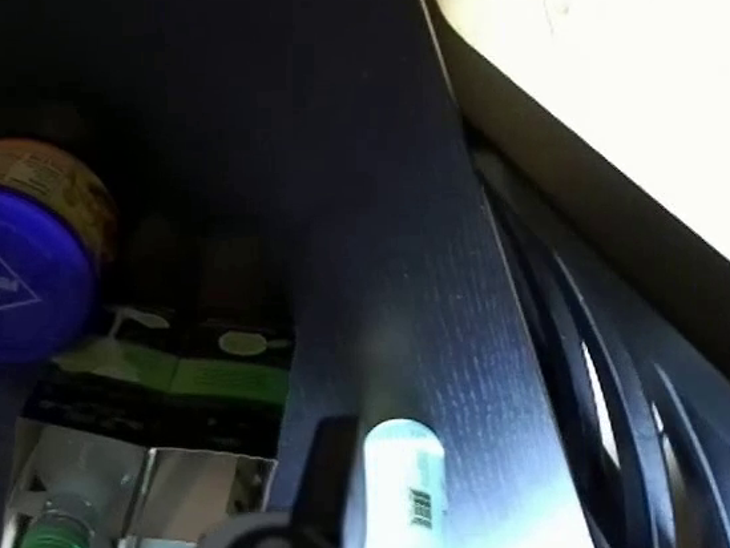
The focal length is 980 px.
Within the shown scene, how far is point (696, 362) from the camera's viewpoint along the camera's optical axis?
299mm

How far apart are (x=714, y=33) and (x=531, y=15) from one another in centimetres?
24.8

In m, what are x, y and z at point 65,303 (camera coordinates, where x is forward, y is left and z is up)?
(0.455, 0.134, -0.014)

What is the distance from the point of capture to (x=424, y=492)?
566 mm

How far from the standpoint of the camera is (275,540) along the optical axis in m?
0.12

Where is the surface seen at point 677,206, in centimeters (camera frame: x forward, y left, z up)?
(140.7, -45.9, 9.9)

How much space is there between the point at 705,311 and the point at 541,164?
14.7cm

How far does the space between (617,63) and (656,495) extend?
82.2 cm

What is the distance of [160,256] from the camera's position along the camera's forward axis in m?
0.52

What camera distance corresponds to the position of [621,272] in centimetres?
34.5

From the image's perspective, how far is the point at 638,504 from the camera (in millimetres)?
640

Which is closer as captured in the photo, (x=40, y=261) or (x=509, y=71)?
(x=40, y=261)

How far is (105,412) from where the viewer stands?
440 mm

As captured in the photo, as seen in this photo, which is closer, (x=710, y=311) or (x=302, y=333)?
(x=710, y=311)

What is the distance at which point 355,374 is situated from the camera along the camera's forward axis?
21.63 inches

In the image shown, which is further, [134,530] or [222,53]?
[222,53]

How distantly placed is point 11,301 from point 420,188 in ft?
0.65
